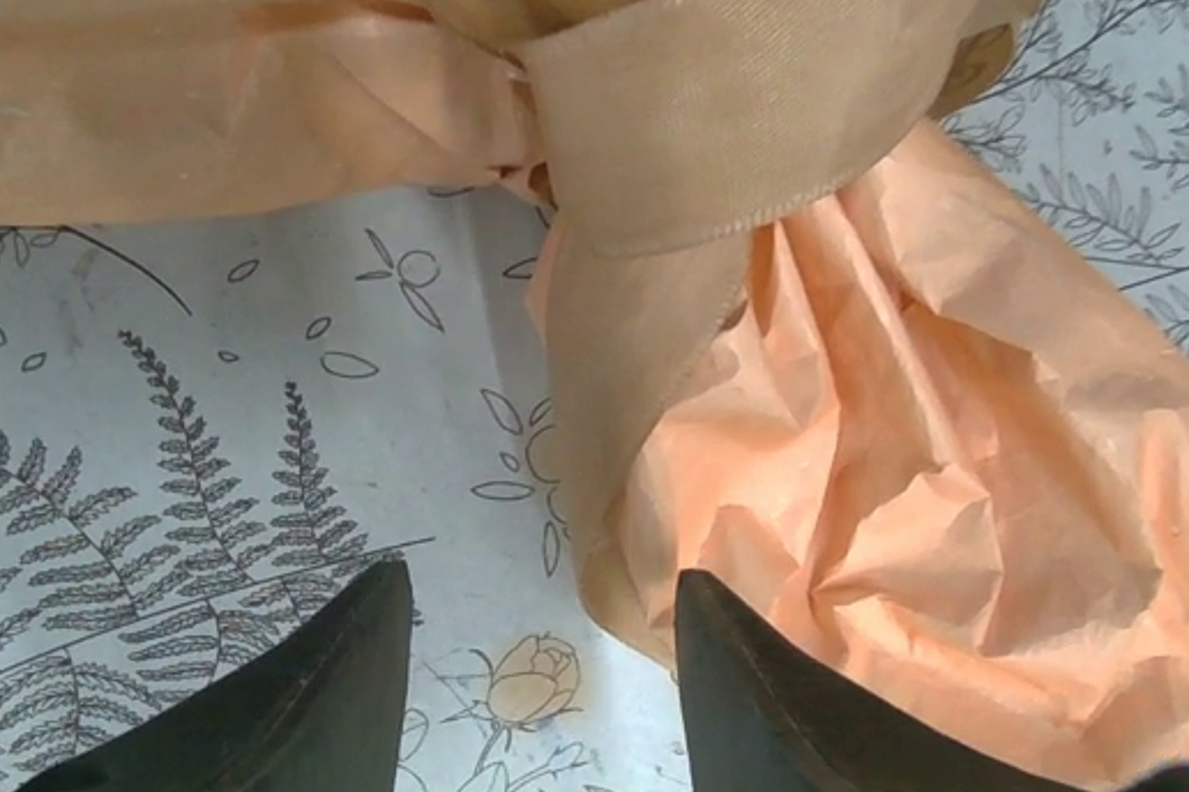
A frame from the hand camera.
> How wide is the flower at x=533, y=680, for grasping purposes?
2.0 cm
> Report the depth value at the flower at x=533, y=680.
18.8 cm
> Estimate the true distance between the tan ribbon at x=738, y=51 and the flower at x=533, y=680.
12.5 cm
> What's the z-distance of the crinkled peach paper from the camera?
14.6 cm
